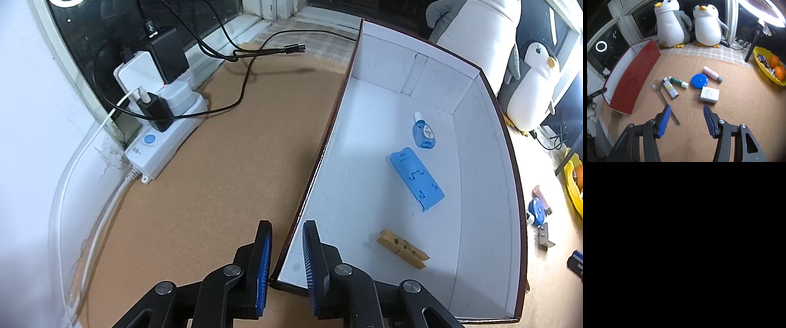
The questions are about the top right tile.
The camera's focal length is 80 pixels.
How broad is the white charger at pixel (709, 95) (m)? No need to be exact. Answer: About 0.05 m across.
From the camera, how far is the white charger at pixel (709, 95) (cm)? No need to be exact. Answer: Somewhere near 19 cm.
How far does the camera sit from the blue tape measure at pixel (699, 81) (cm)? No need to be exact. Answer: About 23 cm.
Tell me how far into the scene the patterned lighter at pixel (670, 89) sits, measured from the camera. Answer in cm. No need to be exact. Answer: The camera is 23 cm from the patterned lighter at pixel (670, 89).
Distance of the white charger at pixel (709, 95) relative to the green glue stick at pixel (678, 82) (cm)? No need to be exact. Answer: About 10 cm apart.
